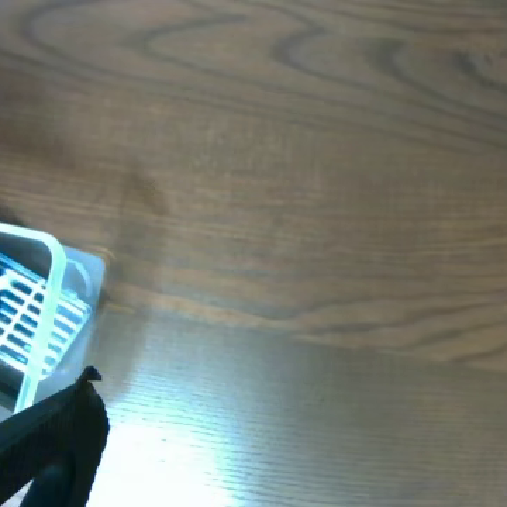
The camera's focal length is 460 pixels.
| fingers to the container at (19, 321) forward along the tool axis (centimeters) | 24 |
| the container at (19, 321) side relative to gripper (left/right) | left |
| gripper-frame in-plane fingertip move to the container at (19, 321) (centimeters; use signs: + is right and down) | (-25, 14) |
